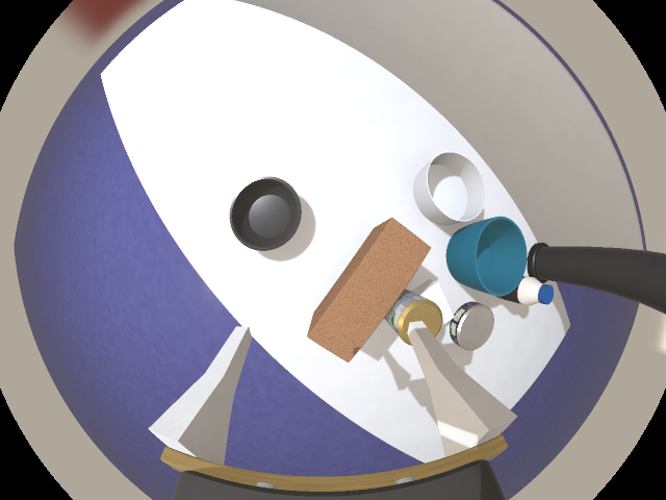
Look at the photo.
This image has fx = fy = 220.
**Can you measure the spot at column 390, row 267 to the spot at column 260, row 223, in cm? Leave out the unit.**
21

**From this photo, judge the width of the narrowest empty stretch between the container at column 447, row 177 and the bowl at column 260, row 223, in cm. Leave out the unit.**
18

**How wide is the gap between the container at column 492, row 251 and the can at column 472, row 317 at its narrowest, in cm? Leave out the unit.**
3

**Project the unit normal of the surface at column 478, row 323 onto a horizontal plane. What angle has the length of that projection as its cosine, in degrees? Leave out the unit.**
90

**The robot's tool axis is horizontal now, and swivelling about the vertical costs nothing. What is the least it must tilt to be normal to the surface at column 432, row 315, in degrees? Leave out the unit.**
89

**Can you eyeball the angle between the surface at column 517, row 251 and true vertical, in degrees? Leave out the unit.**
1

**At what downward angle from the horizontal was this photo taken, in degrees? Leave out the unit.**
89

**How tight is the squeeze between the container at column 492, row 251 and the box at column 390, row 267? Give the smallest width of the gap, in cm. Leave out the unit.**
8

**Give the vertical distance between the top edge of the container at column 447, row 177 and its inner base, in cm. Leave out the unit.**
5

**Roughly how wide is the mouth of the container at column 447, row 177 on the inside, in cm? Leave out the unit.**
11

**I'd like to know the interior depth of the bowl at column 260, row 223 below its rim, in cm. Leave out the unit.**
3

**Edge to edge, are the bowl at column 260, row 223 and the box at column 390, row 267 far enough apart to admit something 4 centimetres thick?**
Yes.

